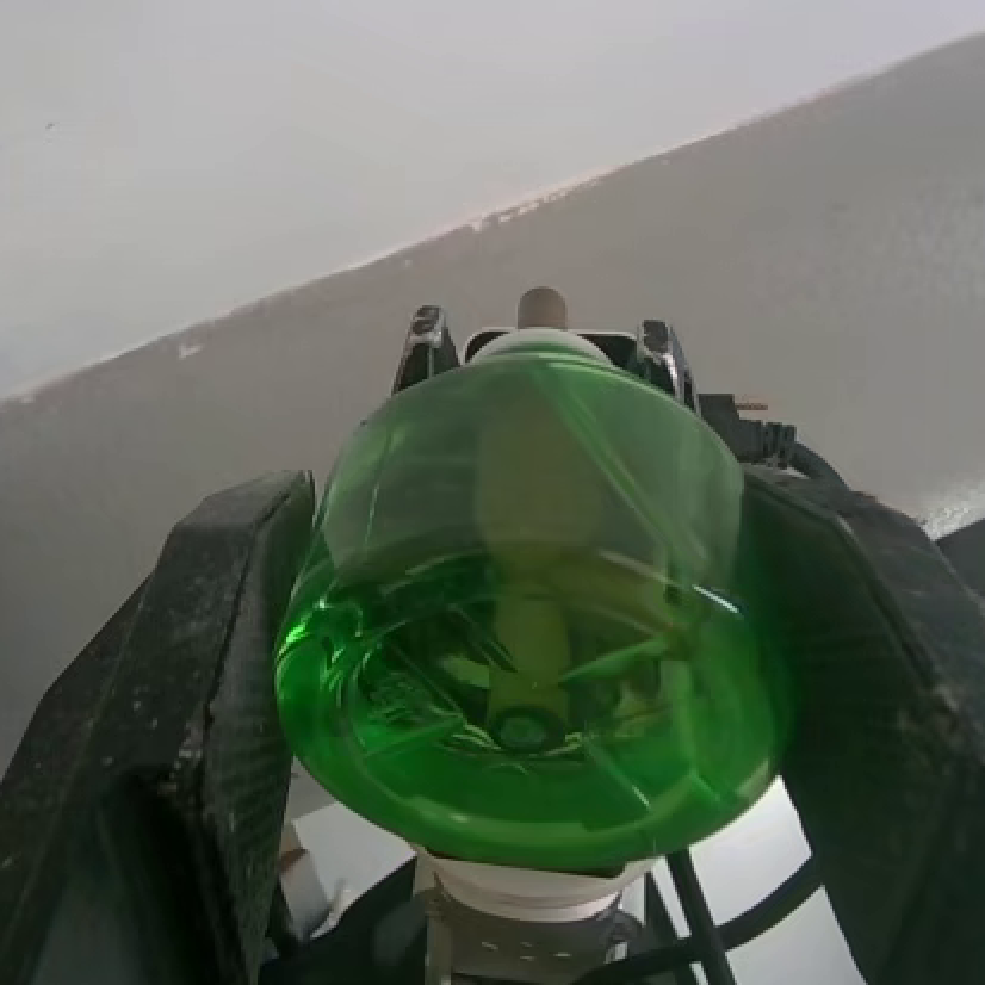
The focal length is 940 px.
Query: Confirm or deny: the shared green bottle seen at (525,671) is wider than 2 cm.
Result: Yes
